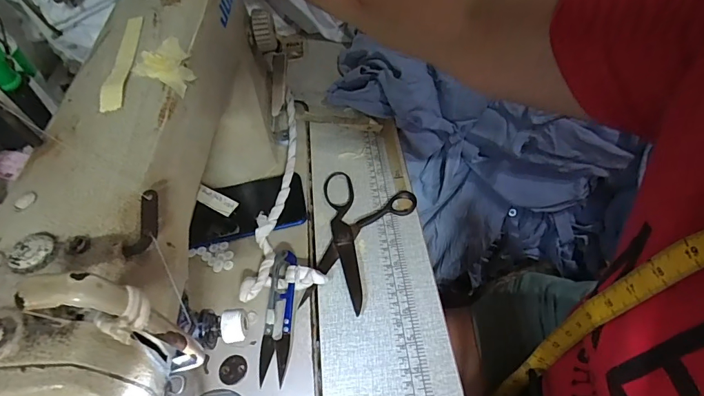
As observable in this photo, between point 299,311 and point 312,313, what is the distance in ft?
0.042

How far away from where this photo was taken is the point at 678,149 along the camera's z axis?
24.2cm

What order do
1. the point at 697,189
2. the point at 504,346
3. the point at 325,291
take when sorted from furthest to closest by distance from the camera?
1. the point at 504,346
2. the point at 325,291
3. the point at 697,189

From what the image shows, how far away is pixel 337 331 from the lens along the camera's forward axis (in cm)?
36.8

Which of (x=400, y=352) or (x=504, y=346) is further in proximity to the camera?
(x=504, y=346)

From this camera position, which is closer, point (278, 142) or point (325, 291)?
point (325, 291)

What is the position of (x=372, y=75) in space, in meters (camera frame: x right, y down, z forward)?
(0.028, -0.163, 0.548)

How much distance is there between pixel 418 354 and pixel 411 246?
11.0 centimetres

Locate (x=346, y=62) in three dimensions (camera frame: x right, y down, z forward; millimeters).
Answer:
(-8, -203, 615)

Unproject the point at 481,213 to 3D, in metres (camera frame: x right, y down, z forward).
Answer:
(0.186, 0.022, 0.584)

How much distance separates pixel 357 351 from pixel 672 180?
0.861ft

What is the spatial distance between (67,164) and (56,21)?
0.533 metres

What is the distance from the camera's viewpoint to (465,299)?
66.6 cm

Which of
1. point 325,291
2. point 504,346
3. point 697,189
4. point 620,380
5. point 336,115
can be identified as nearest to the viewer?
point 697,189

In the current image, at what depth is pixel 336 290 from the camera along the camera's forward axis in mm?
393

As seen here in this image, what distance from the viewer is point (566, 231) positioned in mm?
582

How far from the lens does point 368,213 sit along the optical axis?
17.58 inches

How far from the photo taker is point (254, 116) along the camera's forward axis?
1.500 feet

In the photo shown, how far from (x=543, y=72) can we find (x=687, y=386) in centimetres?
24.3

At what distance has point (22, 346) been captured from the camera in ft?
0.509

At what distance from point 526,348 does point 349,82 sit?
401 mm

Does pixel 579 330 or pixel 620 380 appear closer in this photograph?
pixel 620 380

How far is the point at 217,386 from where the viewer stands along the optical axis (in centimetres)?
35.0
